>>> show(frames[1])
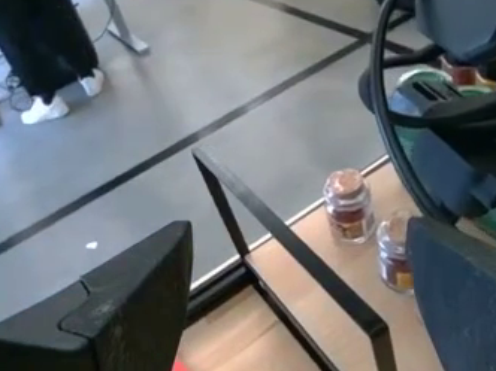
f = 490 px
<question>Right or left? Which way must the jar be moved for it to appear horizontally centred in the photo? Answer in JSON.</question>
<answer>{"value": "left"}</answer>
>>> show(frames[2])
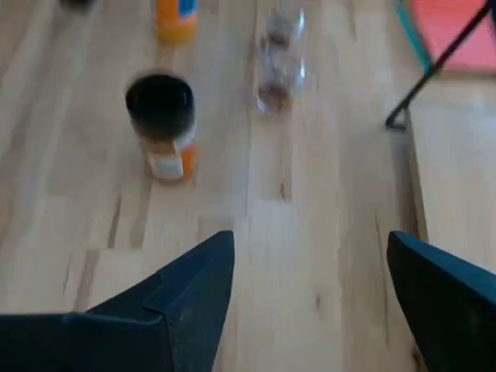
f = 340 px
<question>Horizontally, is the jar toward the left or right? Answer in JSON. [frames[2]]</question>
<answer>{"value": "left"}</answer>
